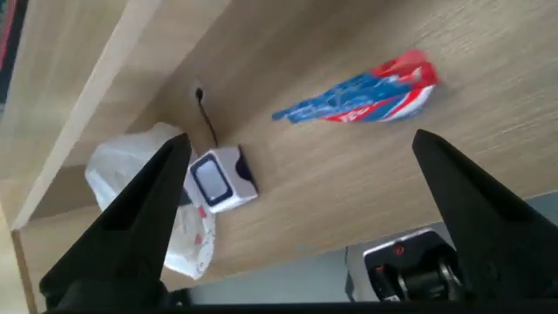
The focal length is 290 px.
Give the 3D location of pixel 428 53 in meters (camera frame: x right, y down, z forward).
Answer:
(0.189, -0.130, 0.358)

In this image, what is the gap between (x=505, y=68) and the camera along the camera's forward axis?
0.32 meters

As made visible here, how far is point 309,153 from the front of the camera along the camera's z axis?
473 mm

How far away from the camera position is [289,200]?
0.51m

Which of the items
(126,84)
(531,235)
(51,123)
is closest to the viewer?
(531,235)

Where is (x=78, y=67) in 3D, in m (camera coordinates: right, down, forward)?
(-0.253, -0.113, 0.357)

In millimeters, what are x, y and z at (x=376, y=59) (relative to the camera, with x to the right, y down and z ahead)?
(135, -135, 396)

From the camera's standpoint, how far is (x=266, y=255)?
0.55m

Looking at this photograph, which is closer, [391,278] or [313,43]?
[313,43]

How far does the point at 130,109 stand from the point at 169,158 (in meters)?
0.72

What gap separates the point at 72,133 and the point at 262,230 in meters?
0.35

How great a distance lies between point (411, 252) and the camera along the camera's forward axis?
0.90 m

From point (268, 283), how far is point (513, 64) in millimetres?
1471

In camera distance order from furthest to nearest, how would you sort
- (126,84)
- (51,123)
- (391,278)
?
1. (391,278)
2. (126,84)
3. (51,123)

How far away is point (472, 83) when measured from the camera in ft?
1.10

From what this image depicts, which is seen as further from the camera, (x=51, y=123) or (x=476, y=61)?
(x=51, y=123)

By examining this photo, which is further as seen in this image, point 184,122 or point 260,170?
point 184,122

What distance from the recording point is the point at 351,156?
42.9cm

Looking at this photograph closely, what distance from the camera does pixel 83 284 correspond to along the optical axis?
6.1 cm

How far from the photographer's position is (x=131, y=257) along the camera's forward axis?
0.07 meters

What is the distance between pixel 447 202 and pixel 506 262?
29mm

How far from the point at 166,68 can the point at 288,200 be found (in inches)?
15.69

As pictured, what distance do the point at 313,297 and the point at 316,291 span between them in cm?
3.8
